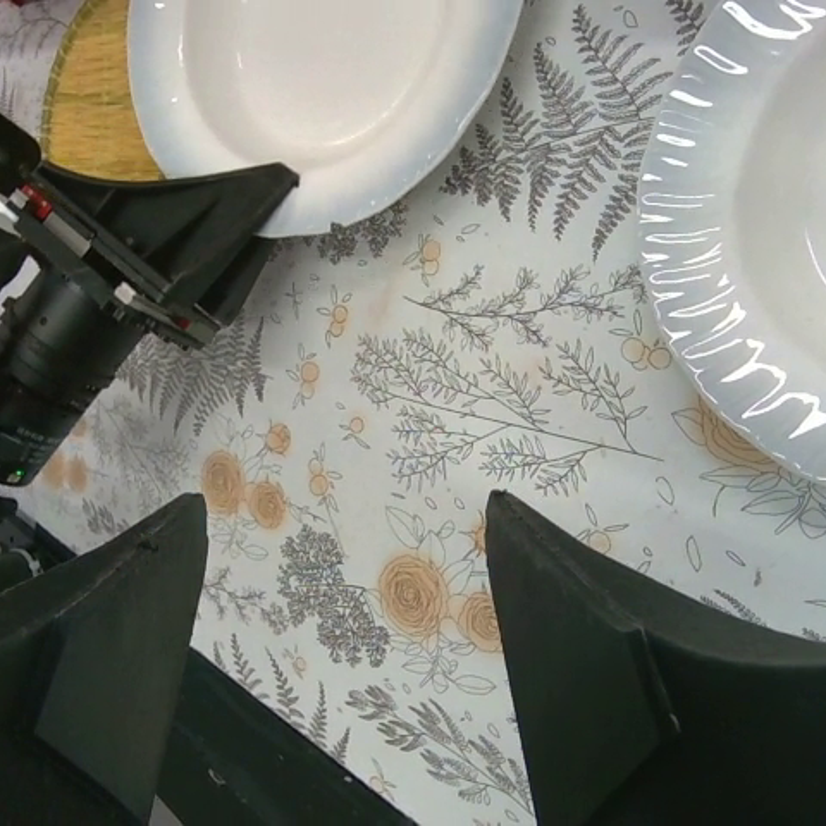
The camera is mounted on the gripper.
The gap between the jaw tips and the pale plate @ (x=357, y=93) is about 24.2 cm.
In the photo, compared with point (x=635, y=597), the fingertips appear higher.
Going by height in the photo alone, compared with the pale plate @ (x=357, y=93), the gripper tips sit lower.
